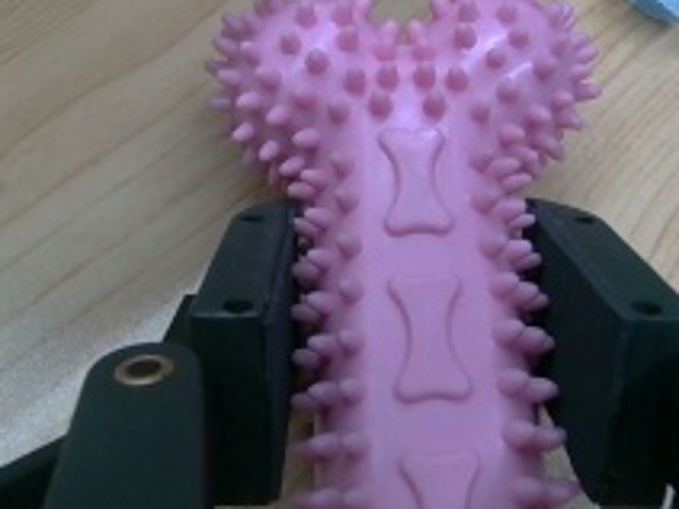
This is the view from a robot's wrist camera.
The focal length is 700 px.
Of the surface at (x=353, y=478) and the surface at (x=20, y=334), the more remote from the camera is the surface at (x=20, y=334).
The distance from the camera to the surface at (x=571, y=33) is 90 mm.
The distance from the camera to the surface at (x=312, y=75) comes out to 87 mm.
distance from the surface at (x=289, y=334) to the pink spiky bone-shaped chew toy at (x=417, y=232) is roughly 19 mm
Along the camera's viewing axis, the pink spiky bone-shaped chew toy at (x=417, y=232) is 79 mm out.
